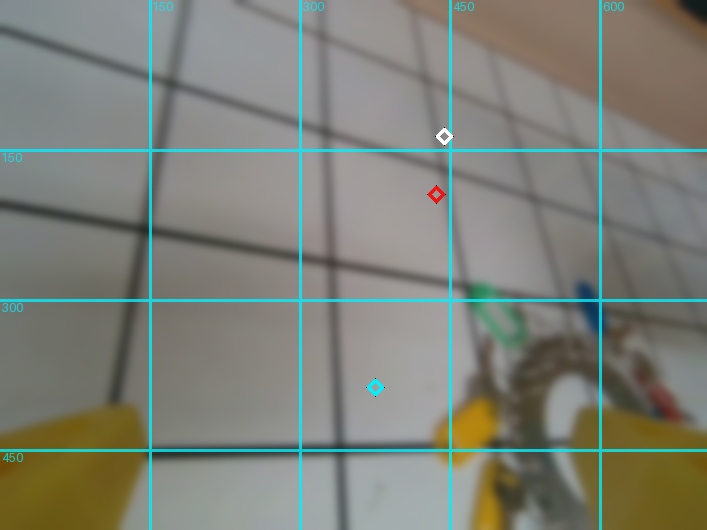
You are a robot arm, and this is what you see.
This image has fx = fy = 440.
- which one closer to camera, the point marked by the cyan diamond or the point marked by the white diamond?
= point marked by the cyan diamond
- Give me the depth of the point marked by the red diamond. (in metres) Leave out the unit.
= 0.323
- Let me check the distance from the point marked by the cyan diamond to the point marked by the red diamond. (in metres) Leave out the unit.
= 0.157
